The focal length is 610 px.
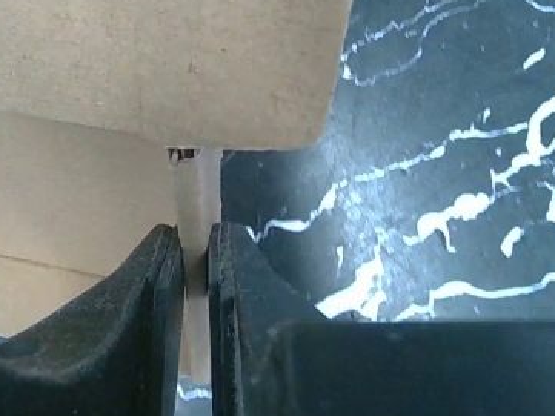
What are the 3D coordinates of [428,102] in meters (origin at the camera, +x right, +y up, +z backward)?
(0.057, 0.041, -0.233)

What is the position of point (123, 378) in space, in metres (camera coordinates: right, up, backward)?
(-0.016, -0.018, -0.063)

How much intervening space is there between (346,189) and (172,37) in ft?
0.48

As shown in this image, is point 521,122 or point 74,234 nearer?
point 74,234

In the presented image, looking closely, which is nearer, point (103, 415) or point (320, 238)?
point (103, 415)

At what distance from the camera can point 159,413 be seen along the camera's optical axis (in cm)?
10.5

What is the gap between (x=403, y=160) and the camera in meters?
0.23

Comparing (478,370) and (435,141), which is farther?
(435,141)

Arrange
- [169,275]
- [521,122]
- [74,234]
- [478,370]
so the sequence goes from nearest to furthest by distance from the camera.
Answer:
[478,370] < [169,275] < [74,234] < [521,122]

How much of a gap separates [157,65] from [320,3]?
2.9cm

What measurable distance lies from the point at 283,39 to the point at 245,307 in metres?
0.04

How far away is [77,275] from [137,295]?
0.413 feet

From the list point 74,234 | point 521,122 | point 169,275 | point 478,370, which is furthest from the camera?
point 521,122

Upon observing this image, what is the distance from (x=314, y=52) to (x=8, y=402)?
73 millimetres

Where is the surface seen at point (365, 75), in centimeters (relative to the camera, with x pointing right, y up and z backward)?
(3.4, 5.1, -23.4)

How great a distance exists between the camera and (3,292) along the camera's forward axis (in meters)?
0.21

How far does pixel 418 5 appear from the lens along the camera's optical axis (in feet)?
0.77

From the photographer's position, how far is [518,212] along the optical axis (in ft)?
0.76

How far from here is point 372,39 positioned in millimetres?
234

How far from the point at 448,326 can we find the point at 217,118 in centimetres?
7.6

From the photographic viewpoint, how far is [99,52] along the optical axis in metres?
0.10

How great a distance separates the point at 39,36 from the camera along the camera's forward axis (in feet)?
0.32

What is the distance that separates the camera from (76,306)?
89 millimetres
